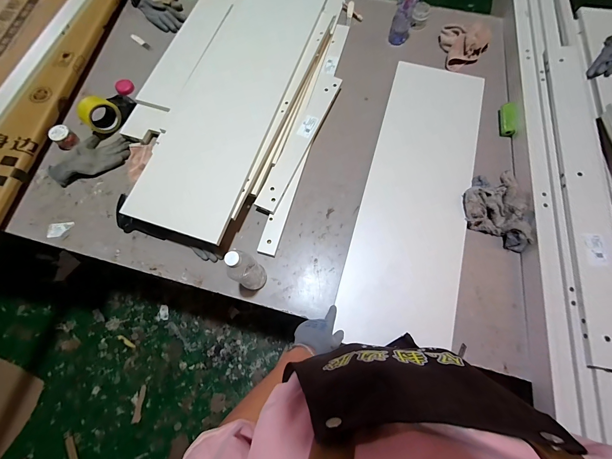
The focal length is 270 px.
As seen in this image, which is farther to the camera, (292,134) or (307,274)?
(292,134)

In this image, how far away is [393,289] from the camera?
69.5 centimetres

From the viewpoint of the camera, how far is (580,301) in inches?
23.15

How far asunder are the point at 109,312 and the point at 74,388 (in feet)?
1.21

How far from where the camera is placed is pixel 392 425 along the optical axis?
22.6cm

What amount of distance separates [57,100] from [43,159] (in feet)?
0.64

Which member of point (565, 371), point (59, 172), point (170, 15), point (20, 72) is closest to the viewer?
point (565, 371)

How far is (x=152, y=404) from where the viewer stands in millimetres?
1288

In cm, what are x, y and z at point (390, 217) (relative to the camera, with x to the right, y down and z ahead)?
(24.0, -3.4, 75.8)

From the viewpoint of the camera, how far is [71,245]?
0.73 meters

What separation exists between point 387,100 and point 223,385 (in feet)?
4.64

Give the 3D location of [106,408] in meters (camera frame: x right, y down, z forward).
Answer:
(-0.949, 0.854, 1.277)

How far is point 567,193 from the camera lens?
67.3 centimetres

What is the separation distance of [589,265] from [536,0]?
3.113 feet

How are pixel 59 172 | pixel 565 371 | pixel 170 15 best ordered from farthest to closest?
pixel 170 15, pixel 59 172, pixel 565 371

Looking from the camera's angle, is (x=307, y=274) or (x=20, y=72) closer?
(x=307, y=274)

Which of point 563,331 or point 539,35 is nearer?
point 563,331

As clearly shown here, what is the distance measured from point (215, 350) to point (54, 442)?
817 millimetres

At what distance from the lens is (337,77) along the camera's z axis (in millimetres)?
869

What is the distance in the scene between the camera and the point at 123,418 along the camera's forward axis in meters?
1.26

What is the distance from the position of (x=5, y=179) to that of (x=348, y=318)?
1.00 m

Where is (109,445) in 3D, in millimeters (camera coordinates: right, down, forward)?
(-901, 991, 1229)

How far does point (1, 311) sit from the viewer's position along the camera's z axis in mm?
1390
